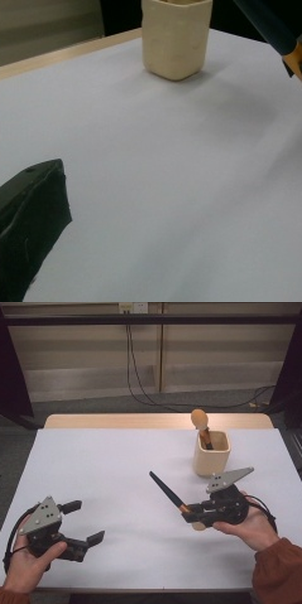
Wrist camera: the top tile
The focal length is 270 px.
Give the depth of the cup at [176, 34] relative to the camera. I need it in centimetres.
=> Approximately 37.1 cm.
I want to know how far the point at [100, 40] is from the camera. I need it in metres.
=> Its depth is about 0.611 m.
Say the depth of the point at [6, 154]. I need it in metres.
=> I'd estimate 0.287 m.
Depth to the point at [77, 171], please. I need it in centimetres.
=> Maybe 26.7 cm.
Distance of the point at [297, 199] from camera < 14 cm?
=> No
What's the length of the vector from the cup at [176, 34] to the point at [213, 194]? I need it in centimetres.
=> Looks like 23.6 cm.
